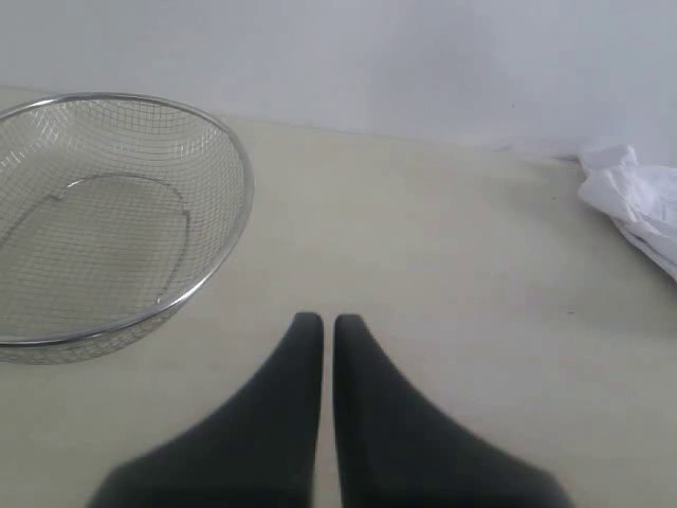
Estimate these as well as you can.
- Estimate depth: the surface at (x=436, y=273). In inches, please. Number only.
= 18.3
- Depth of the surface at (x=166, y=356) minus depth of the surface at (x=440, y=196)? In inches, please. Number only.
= -9.7
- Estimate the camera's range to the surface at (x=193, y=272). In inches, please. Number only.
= 16.1
